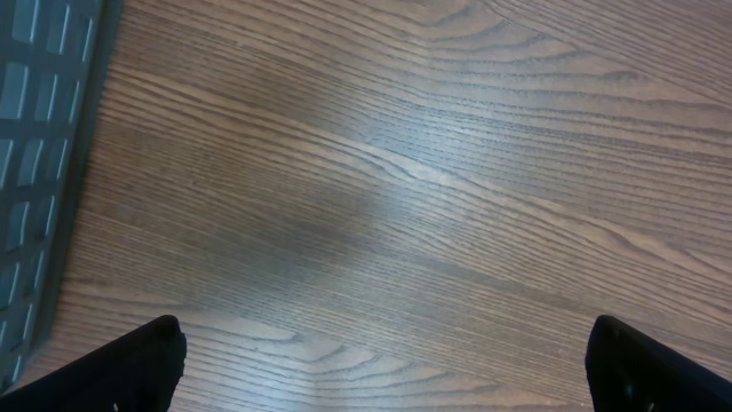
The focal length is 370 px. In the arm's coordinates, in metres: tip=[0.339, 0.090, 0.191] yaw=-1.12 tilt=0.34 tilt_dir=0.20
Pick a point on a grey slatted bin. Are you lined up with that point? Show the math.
Grey slatted bin: pixel (57, 32)
Where the gripper would land: (344, 218)
Error right in the picture: about -0.150 m
Error up in the picture: about 0.109 m
Picture right, in the arm's axes = (cos(yaw), sin(yaw)) = (cos(-1.12), sin(-1.12)) = (0.436, -0.900)
Picture up, in the arm's axes = (-sin(yaw), cos(yaw)) = (0.900, 0.436)
Move = error right * picture right + error up * picture up = -0.150 * (0.436, -0.900) + 0.109 * (0.900, 0.436) = (0.033, 0.183) m
Target = tip + move = (0.339, 0.090) + (0.033, 0.183) = (0.372, 0.273) m
Length of the move = sqrt(0.033^2 + 0.183^2) = 0.186 m
Lined up (within 0.02 m)? 0.186 >= 0.02, so no
